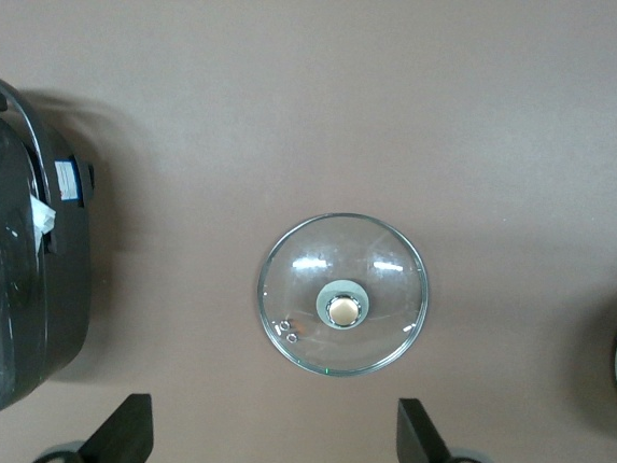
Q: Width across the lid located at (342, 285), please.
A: 23.9 centimeters
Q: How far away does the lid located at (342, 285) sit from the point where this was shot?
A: 56.4 centimeters
